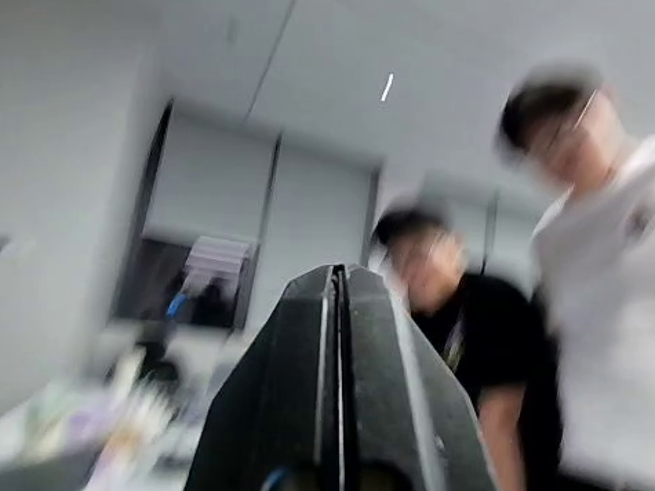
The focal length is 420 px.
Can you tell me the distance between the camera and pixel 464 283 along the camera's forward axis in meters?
1.01

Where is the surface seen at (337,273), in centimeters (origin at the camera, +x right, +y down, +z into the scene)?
(0.2, 0.6, 9.0)

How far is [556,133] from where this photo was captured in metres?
0.78

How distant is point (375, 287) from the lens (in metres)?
0.08

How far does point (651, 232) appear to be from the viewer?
69.9 cm

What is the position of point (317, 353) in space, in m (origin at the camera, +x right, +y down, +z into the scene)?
(-0.002, 0.017, 0.065)

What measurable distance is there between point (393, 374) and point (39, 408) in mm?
1246

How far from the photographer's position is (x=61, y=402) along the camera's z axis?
1.04m

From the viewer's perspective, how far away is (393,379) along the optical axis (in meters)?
0.06

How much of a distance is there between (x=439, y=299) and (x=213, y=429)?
0.97 m

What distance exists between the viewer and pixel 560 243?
0.85 m

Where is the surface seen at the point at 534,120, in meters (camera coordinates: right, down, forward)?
(0.393, -0.237, 0.802)

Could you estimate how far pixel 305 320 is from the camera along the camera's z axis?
0.07 meters

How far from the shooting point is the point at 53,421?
1014mm
